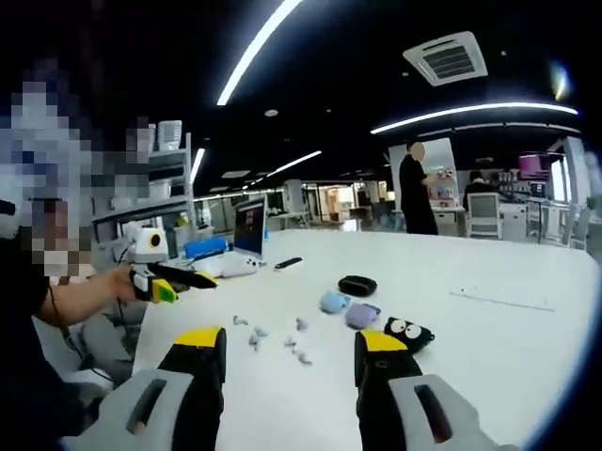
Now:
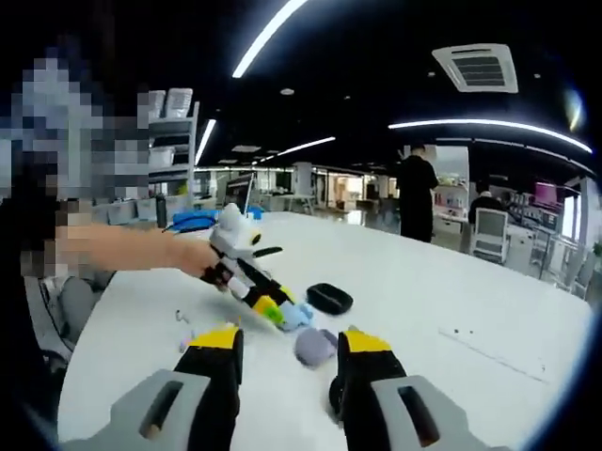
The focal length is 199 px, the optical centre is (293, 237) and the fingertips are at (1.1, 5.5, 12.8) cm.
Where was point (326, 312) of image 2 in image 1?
[357, 295]
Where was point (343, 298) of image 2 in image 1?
[368, 282]
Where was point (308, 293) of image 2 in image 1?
[340, 285]
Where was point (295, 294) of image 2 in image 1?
[329, 289]
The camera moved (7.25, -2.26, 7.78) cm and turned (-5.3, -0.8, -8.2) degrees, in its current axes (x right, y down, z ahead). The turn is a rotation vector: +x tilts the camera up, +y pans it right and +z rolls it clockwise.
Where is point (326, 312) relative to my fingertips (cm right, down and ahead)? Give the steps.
Same point in image 1: (357, 295)
Lens distortion: too large to triangulate
Depth ≈ 32.7 cm
Right of the camera ≈ 5.7 cm
Down from the camera ≈ 13.2 cm
From the fingertips = (right, down, depth) − fingertips = (5.7, 13.2, 32.7) − (1.1, 5.5, 12.8) = (4.6, 7.7, 19.9) cm
If I closed now, would that point be between the fingertips? no
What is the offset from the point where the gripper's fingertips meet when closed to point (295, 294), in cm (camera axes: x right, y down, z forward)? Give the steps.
Same point in image 1: (329, 289)
Lens distortion: small
Corrected for the turn = (329, 289) rotated by (5.3, 0.8, 8.2) degrees = (325, 275)
Disparity in x = 325 − 295 = 30 px
Pixels from centre = 325 − 293 = 32 px
Depth = (focal length × move right − pixels from centre × move ahead) ÷ disparity = (199 × 7.25 − 32 × 7.78) ÷ 30 = (1442.75 − 248.96) ÷ 30 = 1193.79 ÷ 30 = 39.8 cm
Right of the camera ≈ 0.4 cm
Down from the camera ≈ 11.7 cm
From the fingertips = (right, down, depth) − fingertips = (0.4, 11.7, 39.8) − (1.1, 5.5, 12.8) = (-0.7, 6.2, 27.0) cm
If I closed now, would that point be between the fingertips? no
